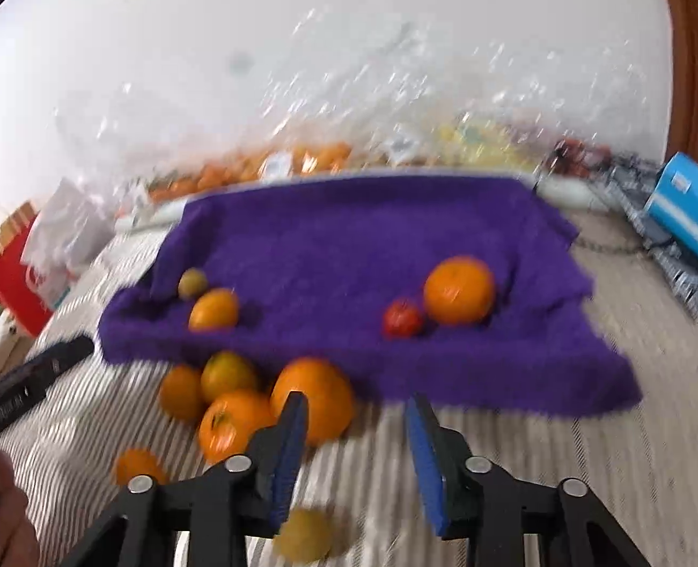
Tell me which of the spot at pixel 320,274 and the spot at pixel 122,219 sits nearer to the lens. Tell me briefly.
Looks like the spot at pixel 320,274.
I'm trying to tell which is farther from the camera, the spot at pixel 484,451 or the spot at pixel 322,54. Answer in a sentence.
The spot at pixel 322,54 sits farther back.
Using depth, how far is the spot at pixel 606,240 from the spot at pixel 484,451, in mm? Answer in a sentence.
The distance is about 245 mm.
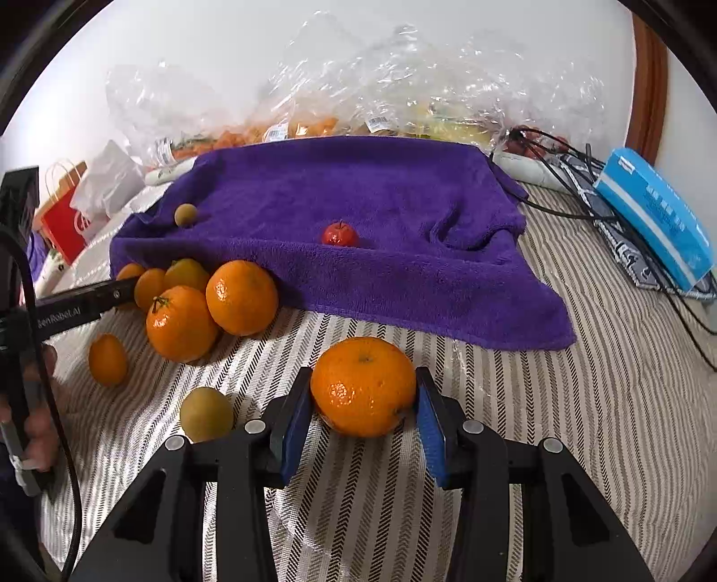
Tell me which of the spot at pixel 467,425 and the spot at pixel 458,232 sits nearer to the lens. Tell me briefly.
Looks like the spot at pixel 467,425.
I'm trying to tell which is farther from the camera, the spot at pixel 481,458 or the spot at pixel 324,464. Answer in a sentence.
The spot at pixel 324,464 sits farther back.
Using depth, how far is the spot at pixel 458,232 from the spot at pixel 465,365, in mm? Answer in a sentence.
The distance is about 99 mm.
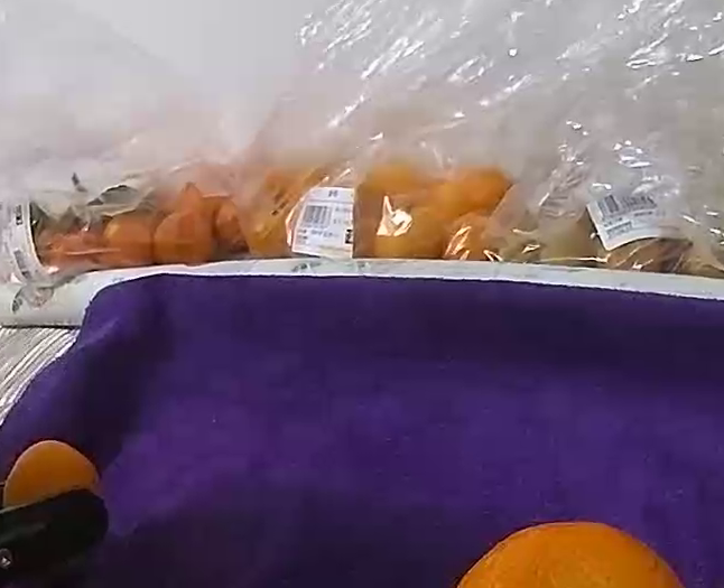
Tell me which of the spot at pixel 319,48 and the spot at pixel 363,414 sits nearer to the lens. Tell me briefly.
Looks like the spot at pixel 363,414.
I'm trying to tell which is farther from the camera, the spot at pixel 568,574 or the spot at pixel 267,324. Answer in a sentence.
The spot at pixel 267,324 sits farther back.
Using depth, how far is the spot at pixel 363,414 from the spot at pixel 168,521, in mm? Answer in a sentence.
The distance is about 81 mm.
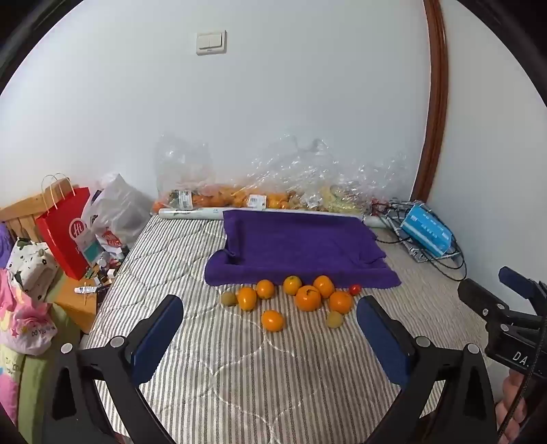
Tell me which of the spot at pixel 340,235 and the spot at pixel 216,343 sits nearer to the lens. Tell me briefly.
Looks like the spot at pixel 216,343.
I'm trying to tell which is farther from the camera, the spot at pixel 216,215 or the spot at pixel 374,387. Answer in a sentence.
The spot at pixel 216,215 sits farther back.
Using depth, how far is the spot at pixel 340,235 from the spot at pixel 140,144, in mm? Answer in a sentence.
The distance is about 683 mm.
